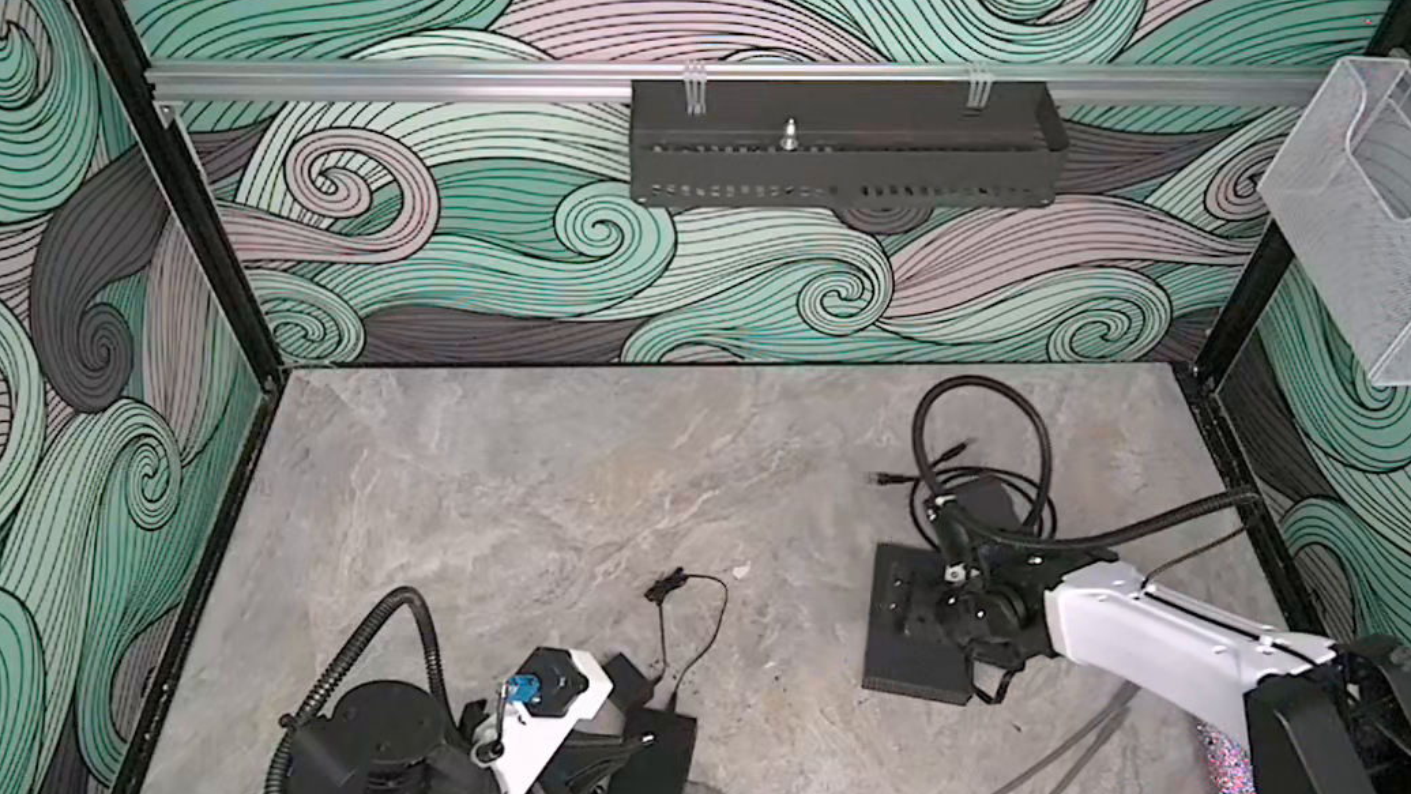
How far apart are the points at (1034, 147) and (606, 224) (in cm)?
46.9
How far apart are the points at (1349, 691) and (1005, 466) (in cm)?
65.0
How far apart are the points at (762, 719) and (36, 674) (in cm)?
63.9
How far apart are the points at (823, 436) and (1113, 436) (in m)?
0.348
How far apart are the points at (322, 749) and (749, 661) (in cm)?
55.7
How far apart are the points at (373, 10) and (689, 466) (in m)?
0.571
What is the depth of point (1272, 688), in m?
0.490
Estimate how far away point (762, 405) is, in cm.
121.9
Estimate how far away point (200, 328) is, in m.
1.133
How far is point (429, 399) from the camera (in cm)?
122.1
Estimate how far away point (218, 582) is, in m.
1.041
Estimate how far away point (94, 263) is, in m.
0.937
